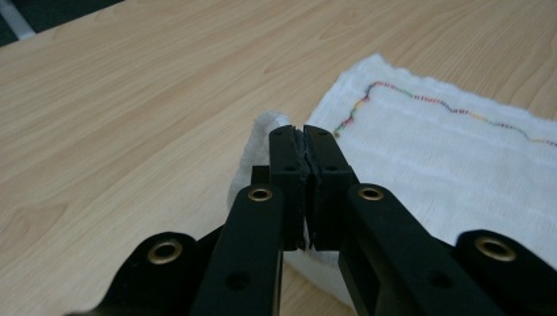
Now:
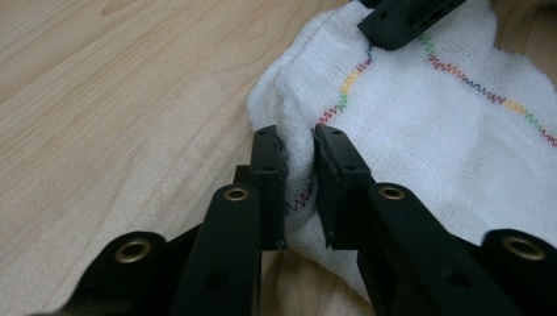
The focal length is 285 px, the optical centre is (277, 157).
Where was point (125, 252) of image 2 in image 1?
on the gripper
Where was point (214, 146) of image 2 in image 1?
hidden
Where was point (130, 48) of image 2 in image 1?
[279, 91]
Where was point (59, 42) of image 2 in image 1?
[244, 86]
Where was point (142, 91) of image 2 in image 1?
[286, 113]
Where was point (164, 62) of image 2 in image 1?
[297, 100]
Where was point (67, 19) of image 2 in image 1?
[247, 74]
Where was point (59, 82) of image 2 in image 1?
[245, 105]
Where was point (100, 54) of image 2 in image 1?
[264, 93]
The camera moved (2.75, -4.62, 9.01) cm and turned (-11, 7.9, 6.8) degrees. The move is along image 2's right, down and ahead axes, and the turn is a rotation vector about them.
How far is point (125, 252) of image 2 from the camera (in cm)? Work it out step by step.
In image 1: it moves with the camera, so can't triangulate
Depth: about 5.8 cm
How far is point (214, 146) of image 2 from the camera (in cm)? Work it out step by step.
In image 1: hidden, so can't triangulate
Depth: about 11.2 cm
